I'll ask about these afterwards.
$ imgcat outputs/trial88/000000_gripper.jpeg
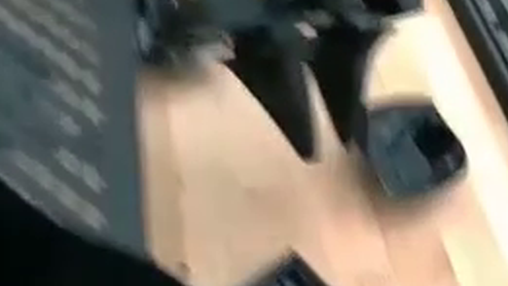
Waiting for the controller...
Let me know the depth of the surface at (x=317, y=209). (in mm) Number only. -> 435
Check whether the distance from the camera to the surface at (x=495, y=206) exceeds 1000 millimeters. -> no
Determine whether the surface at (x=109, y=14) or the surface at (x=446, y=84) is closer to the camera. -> surface at (x=109, y=14)
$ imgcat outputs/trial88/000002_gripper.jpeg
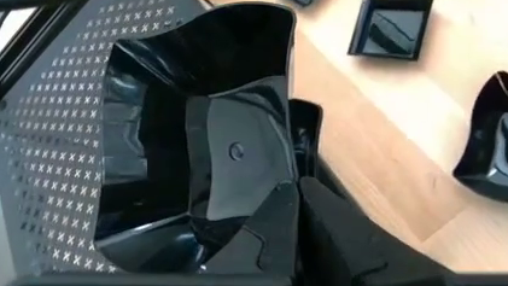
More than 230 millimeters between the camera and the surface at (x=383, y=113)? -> yes
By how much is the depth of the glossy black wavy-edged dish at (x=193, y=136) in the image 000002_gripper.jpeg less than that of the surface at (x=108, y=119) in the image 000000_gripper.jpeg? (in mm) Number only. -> 83
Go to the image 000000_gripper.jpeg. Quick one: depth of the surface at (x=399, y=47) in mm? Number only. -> 585
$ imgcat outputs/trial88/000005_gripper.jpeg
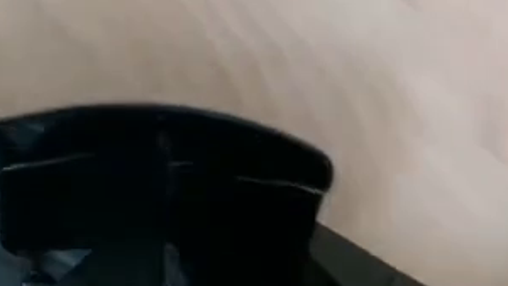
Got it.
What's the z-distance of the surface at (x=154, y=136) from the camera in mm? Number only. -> 107
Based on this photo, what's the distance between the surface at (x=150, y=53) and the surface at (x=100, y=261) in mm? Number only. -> 44
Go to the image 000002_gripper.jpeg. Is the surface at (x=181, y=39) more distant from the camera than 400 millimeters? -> no
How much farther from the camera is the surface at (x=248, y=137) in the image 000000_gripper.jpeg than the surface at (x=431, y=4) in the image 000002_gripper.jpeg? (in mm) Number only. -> 140
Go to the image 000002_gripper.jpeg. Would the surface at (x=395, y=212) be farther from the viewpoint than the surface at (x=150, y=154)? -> yes
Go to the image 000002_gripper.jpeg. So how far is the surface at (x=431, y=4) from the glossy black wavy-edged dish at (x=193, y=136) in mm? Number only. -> 263
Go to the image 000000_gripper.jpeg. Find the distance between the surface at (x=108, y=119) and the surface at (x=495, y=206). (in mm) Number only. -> 343
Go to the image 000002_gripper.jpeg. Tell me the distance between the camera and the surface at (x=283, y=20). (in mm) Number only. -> 138
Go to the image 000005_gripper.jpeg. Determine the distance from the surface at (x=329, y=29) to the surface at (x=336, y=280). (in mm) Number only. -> 55
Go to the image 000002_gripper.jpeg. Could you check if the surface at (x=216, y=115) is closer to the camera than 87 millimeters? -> no
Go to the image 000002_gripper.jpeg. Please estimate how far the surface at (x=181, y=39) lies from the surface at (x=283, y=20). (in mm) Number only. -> 40
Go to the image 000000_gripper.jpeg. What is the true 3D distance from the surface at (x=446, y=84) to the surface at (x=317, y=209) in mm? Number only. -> 208
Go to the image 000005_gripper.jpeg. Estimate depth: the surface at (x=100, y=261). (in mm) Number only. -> 75
